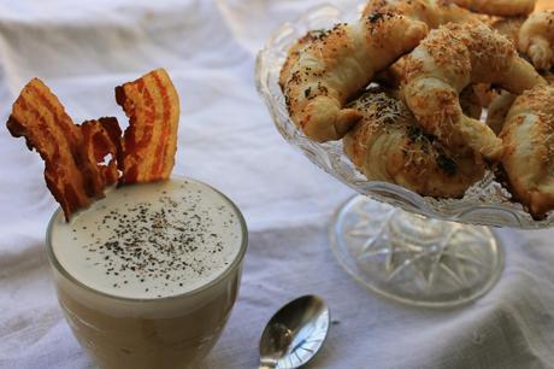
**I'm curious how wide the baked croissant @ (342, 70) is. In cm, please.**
4.7cm wide.

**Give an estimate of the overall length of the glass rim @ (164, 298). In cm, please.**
Roughly 8.5cm at its longest.

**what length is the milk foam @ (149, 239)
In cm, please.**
That's around 8.4cm.

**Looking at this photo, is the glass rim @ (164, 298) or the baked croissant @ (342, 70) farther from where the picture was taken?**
That's the baked croissant.

